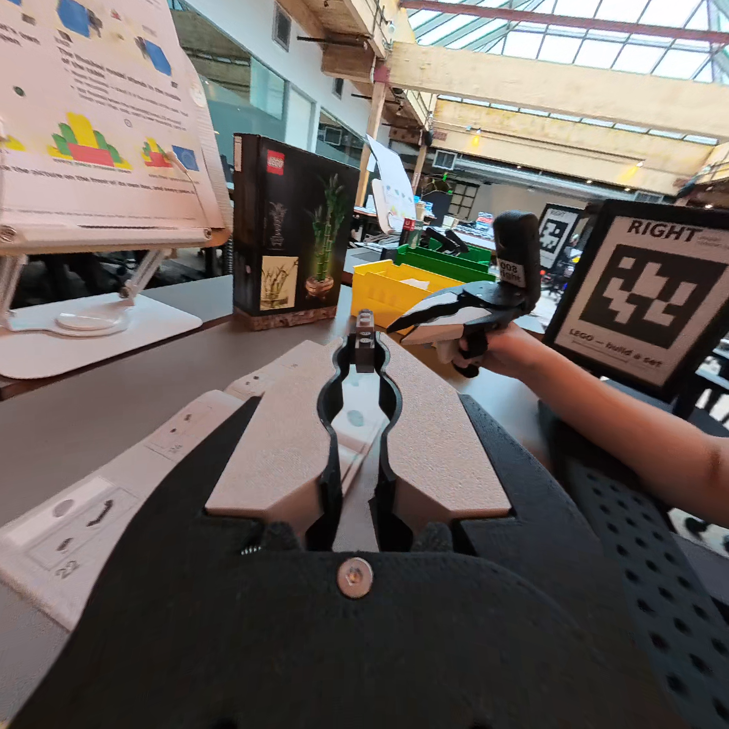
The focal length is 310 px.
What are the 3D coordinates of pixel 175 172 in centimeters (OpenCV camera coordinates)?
(-22.9, -23.2, 36.9)

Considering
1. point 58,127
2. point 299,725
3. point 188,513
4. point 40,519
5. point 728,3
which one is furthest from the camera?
point 728,3

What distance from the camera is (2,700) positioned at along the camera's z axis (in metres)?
0.134

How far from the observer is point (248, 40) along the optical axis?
4349mm

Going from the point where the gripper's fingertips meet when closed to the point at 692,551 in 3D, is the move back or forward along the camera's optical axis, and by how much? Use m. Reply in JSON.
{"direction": "forward", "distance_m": 0.267}

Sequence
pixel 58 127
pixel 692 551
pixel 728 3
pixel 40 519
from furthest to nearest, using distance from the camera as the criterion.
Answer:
pixel 728 3
pixel 692 551
pixel 58 127
pixel 40 519

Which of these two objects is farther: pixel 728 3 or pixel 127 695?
pixel 728 3

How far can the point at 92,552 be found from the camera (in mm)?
187

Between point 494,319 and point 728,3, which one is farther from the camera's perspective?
point 728,3

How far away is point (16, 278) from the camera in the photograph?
0.973 feet

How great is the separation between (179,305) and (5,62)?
1.014ft

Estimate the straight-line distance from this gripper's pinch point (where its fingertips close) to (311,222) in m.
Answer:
0.398

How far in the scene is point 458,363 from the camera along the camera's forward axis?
0.383 meters

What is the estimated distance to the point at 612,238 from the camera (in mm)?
571

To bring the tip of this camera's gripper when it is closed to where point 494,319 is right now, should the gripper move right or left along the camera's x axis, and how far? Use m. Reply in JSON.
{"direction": "right", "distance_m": 0.135}

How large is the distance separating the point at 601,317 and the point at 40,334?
891 mm

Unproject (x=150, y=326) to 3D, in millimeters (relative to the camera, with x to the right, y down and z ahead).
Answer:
(-299, -53, 428)

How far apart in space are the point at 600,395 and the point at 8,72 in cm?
64.2

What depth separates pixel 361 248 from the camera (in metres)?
1.431

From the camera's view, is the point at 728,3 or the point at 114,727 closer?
the point at 114,727

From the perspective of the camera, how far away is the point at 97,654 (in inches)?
1.79

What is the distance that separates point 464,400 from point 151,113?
0.468 metres

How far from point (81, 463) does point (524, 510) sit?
1.004 feet

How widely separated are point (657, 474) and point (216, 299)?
2.268 ft

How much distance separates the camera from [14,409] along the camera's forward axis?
26.4cm

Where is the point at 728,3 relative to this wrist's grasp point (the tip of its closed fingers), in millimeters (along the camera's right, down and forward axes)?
(4873, -4827, 3946)

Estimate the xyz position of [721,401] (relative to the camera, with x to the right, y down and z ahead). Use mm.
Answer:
(2067, 212, 1771)
